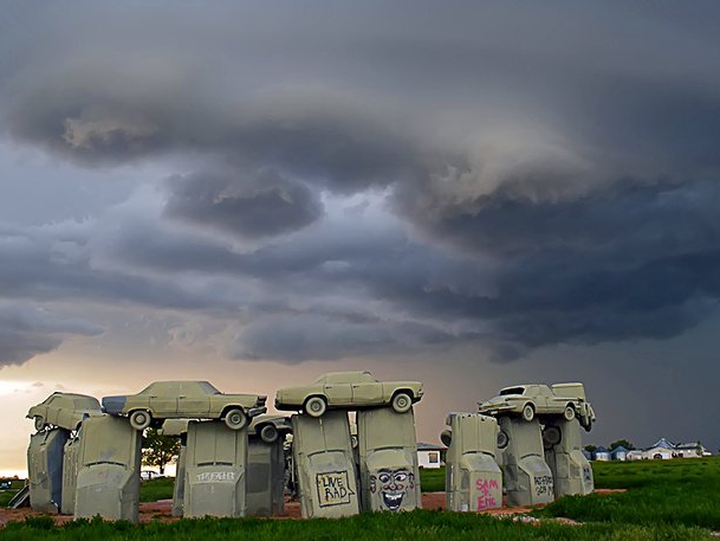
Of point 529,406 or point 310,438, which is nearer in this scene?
point 310,438

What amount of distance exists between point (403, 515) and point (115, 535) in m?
9.09

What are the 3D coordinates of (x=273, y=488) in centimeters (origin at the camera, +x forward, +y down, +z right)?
(3660, 1073, -424)

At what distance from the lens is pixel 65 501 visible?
3866cm

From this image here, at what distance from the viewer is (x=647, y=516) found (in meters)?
24.4

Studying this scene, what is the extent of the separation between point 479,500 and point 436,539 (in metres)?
12.7

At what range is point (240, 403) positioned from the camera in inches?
1208

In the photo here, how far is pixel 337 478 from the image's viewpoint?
2947 cm

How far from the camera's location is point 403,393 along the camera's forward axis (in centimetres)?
3094

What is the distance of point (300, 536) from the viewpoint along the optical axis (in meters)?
20.7

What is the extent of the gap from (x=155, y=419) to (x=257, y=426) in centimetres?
663

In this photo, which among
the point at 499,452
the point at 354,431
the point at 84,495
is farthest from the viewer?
the point at 354,431

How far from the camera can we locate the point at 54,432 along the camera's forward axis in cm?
4122

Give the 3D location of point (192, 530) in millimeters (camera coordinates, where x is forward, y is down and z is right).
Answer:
(22897, 8008, -5155)

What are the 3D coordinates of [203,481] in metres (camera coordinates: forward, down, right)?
(30.18, 8.55, -6.32)

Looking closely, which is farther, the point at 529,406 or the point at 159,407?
the point at 529,406

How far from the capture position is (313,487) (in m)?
29.3

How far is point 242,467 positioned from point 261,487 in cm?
527

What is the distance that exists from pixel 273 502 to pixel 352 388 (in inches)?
384

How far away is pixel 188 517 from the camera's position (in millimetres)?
28687

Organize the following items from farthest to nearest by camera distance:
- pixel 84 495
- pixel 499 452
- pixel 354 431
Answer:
pixel 354 431, pixel 499 452, pixel 84 495

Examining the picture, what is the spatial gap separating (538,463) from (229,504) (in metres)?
15.7

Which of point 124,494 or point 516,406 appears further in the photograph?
point 516,406
